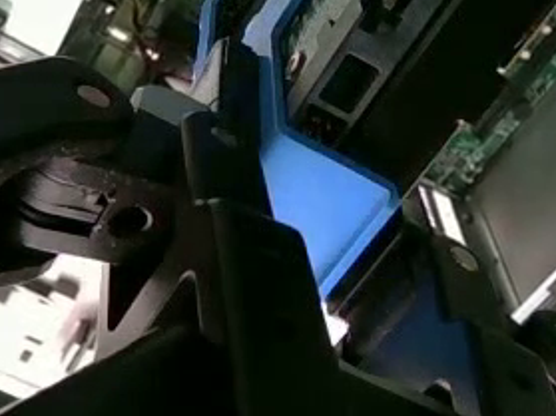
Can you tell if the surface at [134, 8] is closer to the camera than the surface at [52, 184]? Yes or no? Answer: no
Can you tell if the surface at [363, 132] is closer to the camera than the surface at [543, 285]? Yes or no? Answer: yes
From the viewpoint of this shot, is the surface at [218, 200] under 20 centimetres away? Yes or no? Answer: yes
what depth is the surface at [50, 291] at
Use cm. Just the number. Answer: 55.8
